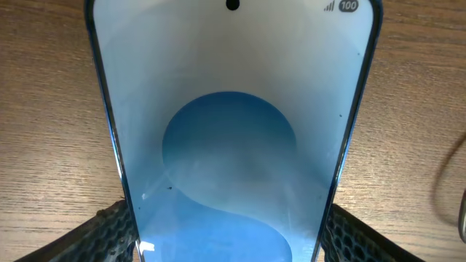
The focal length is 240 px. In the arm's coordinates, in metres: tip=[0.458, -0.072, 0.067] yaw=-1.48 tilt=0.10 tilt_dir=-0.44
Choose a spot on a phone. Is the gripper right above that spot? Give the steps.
Phone: pixel (234, 75)
Going straight down, the gripper lands at: (230, 215)
Gap right in the picture ≈ 0.000 m
Gap up in the picture ≈ 0.056 m
Picture right, in the arm's axes = (cos(yaw), sin(yaw)) = (cos(-1.48), sin(-1.48)) = (0.091, -0.996)
Picture up, in the arm's axes = (-sin(yaw), cos(yaw)) = (0.996, 0.091)
Move = gap right × picture right + gap up × picture up = 0.000 × (0.091, -0.996) + 0.056 × (0.996, 0.091) = (0.056, 0.005) m
New position = tip + move = (0.458, -0.072) + (0.056, 0.005) = (0.514, -0.067) m
Distance to move = √(0.056² + 0.005²) = 0.056 m
Lined up (within 0.02 m)? 0.056 ≥ 0.02, so no
